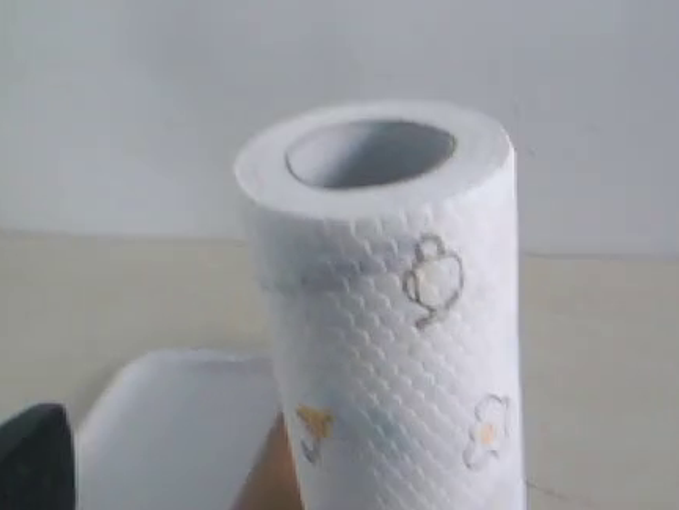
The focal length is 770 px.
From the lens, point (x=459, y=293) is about 21.1 centimetres away.
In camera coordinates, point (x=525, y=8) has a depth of 52.6 centimetres.
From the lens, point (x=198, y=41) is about 62.0 centimetres away.
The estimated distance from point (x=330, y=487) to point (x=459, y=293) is 8.4 centimetres.
